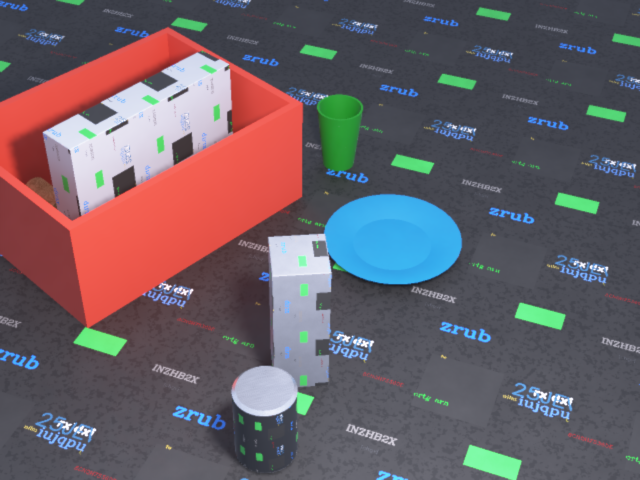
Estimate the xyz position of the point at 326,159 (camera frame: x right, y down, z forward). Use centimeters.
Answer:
(1.0, -12.6, 167.2)

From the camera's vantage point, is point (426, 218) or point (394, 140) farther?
point (394, 140)

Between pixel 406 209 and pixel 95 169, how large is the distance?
46.3cm

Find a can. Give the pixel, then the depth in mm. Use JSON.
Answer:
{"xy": [265, 418], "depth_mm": 1168}

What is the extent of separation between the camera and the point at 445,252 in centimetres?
151.7

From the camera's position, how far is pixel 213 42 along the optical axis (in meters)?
1.97

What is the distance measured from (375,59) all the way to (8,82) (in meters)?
0.65

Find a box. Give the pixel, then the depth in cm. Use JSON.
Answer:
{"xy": [300, 307], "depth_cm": 124.6}

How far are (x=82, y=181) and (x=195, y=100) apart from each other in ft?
0.69

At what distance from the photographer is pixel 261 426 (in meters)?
1.18

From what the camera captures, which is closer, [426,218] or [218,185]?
[218,185]

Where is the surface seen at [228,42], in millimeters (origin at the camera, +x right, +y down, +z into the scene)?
(-170, -366, 1974)

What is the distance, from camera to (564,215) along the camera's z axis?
1.60 metres

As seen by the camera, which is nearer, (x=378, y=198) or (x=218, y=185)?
(x=218, y=185)

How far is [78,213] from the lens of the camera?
1.45m

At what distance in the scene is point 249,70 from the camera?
1901mm

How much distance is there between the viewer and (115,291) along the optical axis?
4.647 feet

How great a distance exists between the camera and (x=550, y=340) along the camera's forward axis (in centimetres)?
140.6

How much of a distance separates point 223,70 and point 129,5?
2.047 ft
